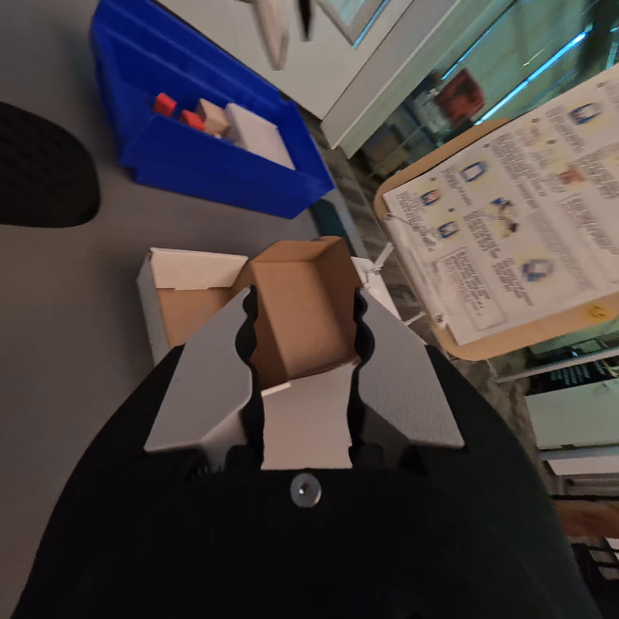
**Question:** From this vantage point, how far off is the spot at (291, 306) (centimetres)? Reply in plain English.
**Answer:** The photo places the spot at (291, 306) at a depth of 31.2 centimetres.

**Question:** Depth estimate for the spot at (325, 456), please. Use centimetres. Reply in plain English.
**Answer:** The spot at (325, 456) is at a depth of 32.4 centimetres.

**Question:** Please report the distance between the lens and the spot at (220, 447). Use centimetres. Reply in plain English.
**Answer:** From where the picture was taken, the spot at (220, 447) is about 6.6 centimetres away.

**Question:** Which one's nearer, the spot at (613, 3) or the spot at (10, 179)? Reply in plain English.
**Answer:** In the depth comparison of the spot at (613, 3) and the spot at (10, 179), the closer one is the spot at (10, 179).

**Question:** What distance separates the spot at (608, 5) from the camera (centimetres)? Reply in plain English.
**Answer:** Relative to the camera, the spot at (608, 5) sits at a depth of 298.3 centimetres.

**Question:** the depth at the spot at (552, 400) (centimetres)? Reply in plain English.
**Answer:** The camera sees the spot at (552, 400) at a depth of 360.2 centimetres.

